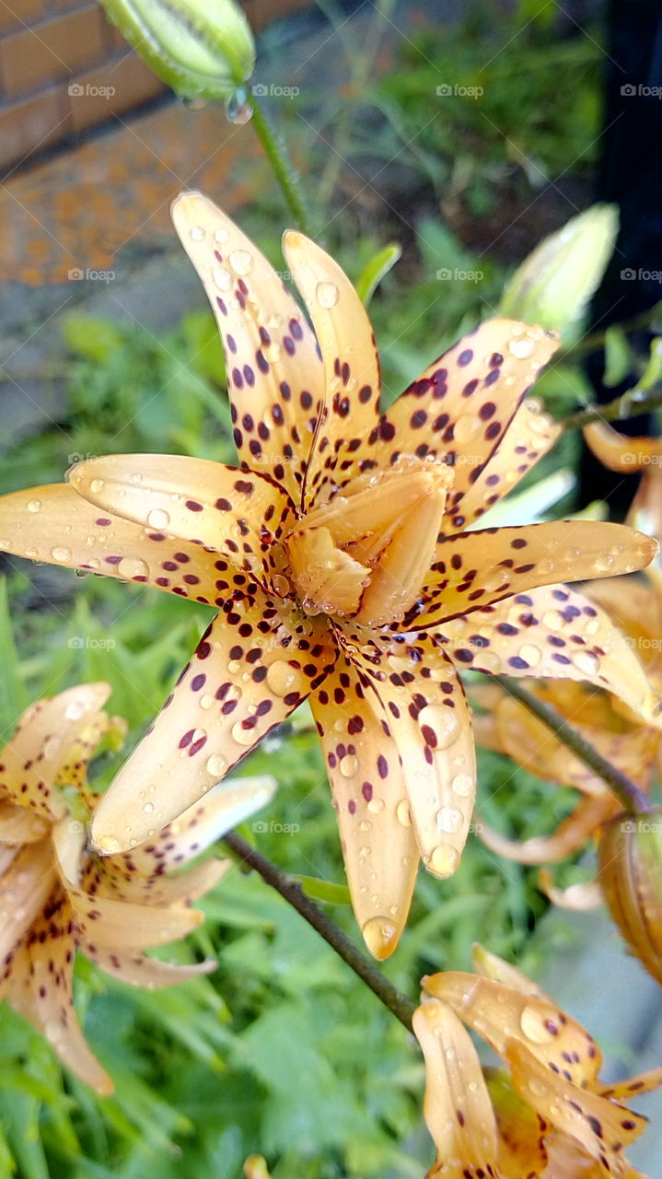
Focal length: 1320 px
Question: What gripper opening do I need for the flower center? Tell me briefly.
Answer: I'd estimate 22 millimeters.

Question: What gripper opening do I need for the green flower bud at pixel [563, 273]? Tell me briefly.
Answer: I'd estimate 17 millimeters.

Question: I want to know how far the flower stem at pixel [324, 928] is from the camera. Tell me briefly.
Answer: It's about 264 millimeters away.

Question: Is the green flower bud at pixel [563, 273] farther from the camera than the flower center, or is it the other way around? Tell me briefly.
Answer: Probably the green flower bud.

